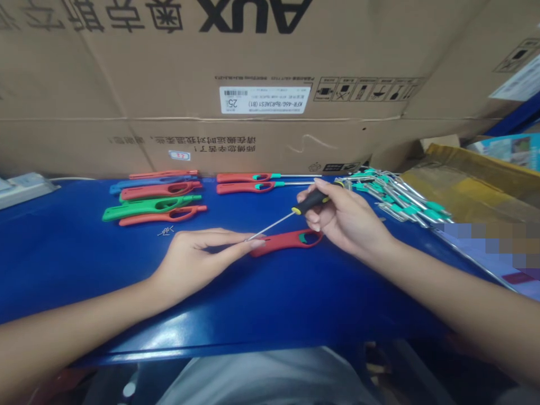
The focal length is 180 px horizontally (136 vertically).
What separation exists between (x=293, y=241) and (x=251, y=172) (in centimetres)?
24.9

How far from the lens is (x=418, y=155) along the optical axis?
19.69 inches

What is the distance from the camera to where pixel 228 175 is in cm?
41.7

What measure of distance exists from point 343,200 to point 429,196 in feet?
1.139

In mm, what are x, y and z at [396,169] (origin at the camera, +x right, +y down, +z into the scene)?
(331, -116, 533)

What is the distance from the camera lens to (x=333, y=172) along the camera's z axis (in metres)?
0.491

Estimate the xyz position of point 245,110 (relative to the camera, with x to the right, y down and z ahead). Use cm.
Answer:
(-4.3, -21.0, 30.9)

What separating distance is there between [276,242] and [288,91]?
1.045ft

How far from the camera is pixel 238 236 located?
0.667 ft

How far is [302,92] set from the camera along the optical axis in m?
0.301

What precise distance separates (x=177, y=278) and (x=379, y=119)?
474mm

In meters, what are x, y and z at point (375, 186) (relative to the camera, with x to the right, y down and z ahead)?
(0.245, -0.051, 0.468)

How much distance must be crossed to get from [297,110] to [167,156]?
0.285 metres

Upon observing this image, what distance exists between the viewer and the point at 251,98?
293mm

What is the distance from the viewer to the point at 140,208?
0.285 meters

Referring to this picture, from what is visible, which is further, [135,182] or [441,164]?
[441,164]

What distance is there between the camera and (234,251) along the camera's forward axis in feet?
0.642

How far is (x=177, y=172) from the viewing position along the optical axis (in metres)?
0.394

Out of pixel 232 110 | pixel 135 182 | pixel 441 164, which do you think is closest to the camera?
pixel 232 110

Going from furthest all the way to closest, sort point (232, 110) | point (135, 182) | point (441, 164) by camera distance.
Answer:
point (441, 164) > point (135, 182) > point (232, 110)

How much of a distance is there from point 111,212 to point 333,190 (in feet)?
1.145

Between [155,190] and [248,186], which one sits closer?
[155,190]
